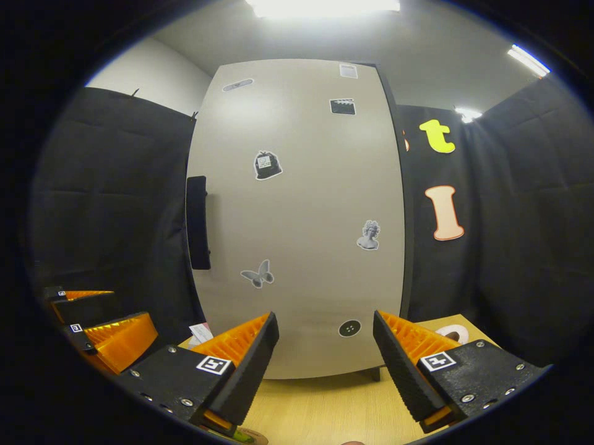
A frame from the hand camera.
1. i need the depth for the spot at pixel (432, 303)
About 63.5 cm.
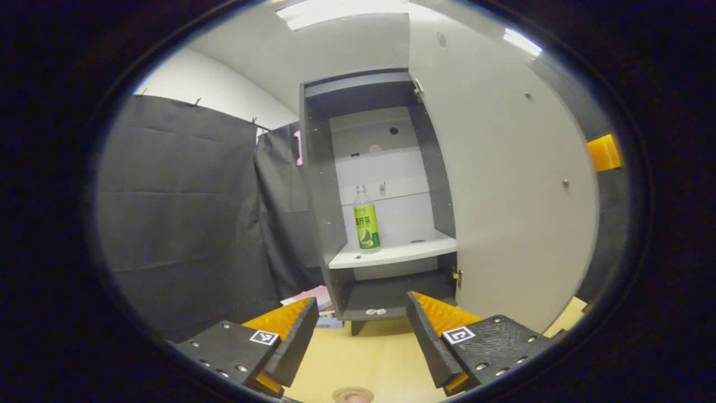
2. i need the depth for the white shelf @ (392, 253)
About 47.9 cm.
